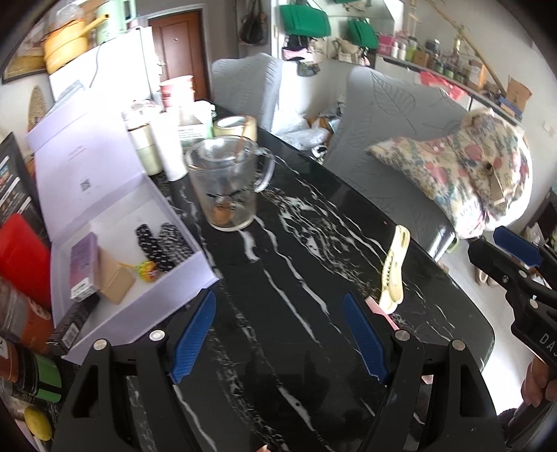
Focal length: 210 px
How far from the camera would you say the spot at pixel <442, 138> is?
28.9 centimeters
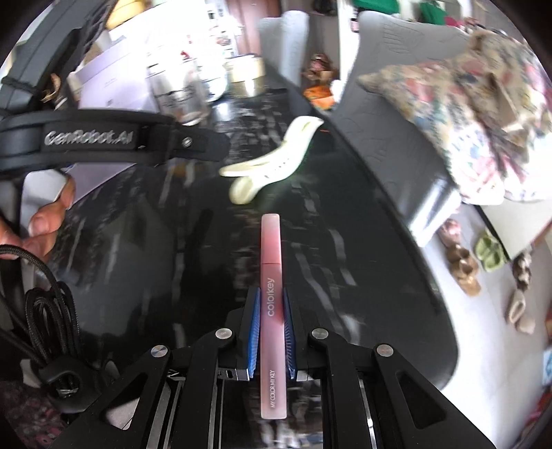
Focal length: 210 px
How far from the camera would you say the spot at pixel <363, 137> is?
37.7 centimeters
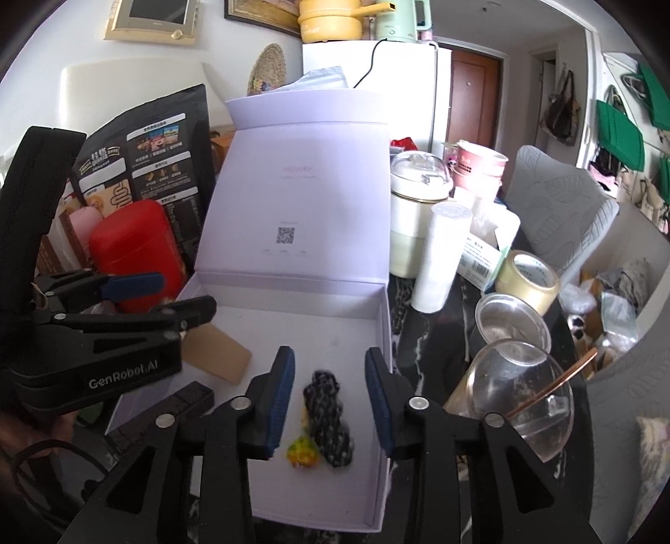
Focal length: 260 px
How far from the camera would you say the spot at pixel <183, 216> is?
29.2 centimeters
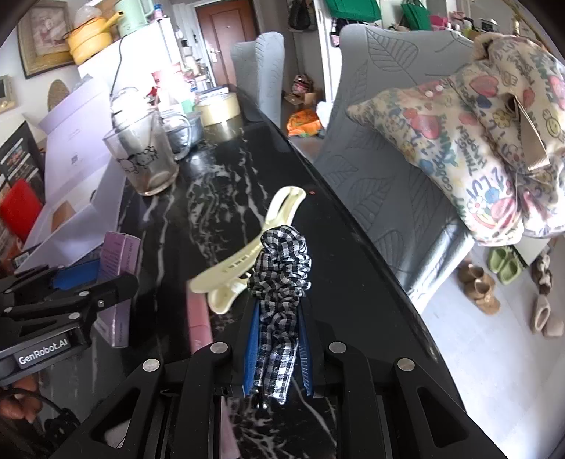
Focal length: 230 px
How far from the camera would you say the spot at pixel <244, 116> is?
45.0 centimeters
